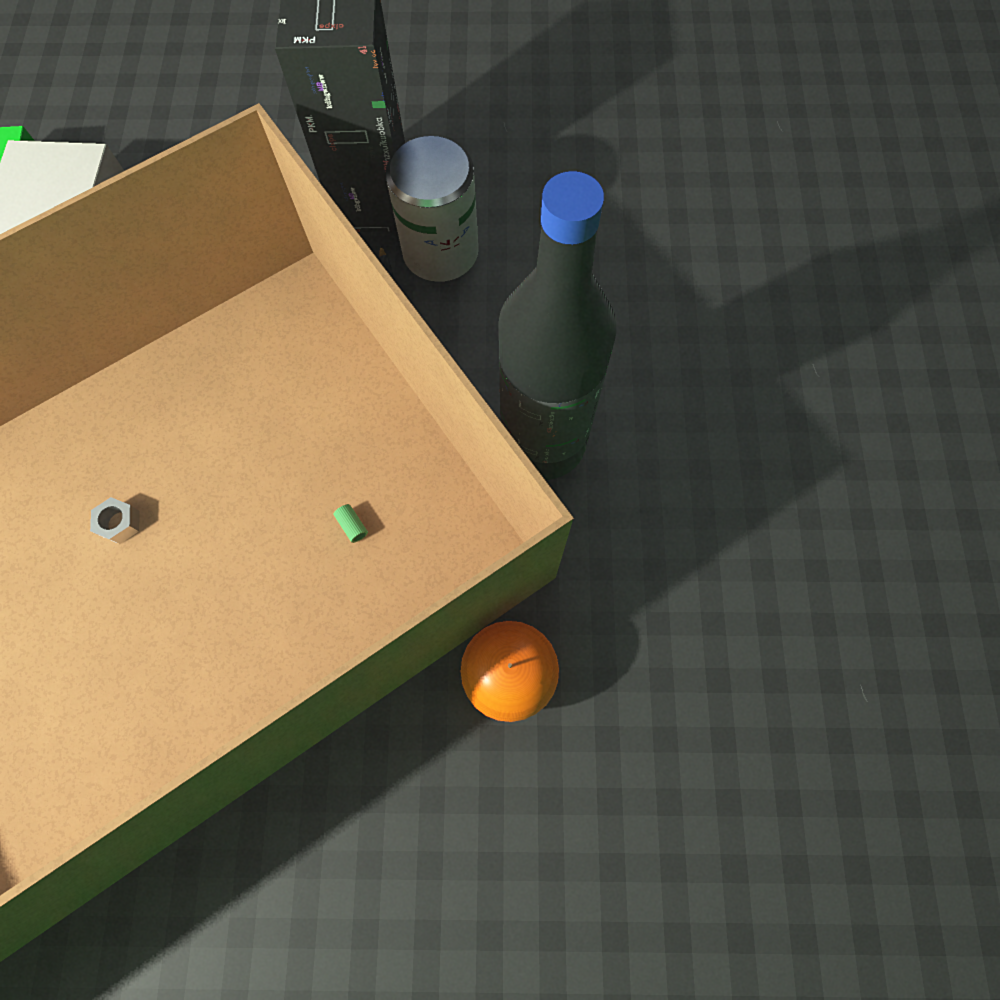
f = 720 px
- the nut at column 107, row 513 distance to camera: 606 mm.
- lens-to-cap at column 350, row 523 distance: 593 mm.
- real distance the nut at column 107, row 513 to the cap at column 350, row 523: 209 mm.
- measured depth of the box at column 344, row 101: 563 mm.
